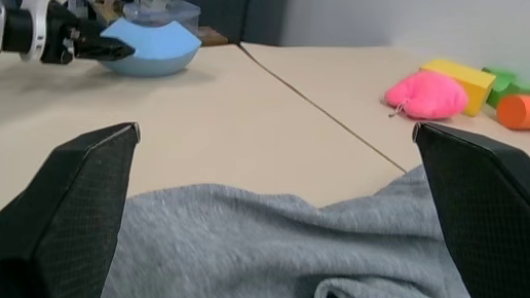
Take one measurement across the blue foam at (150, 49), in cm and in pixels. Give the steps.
Physical size ≈ 6.5 cm
Endpoints: (149, 76), (152, 27)
Size in pixels = sqrt((152 - 149)^2 + (76 - 27)^2) = 49 px
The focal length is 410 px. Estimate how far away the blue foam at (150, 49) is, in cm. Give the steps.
Distance = focal length * physical size / size in pixels = 410 * 6.5 / 49 = 54.4 cm
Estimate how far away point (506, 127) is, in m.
0.569
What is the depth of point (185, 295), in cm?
19.6
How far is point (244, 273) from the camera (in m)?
0.205
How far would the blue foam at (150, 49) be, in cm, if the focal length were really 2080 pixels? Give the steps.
Distance = focal length * physical size / size in pixels = 2080 * 6.5 / 49 = 275.9 cm
